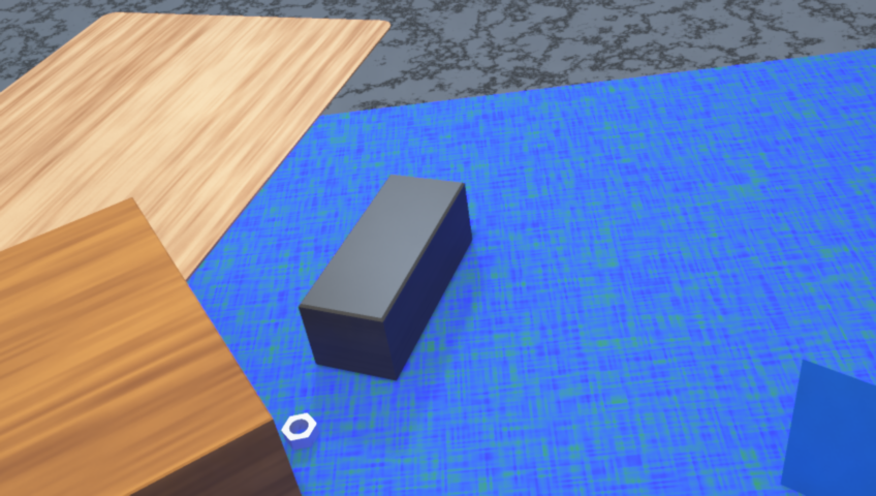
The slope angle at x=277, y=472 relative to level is 90°.
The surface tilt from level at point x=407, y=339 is 90°.
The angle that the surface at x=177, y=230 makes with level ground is 0°.
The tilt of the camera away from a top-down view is 51°.
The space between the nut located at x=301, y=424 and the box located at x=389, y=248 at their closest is 2.4 cm.
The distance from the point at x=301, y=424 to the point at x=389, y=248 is 6.6 cm.
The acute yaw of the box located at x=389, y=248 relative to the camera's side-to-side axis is 69°.
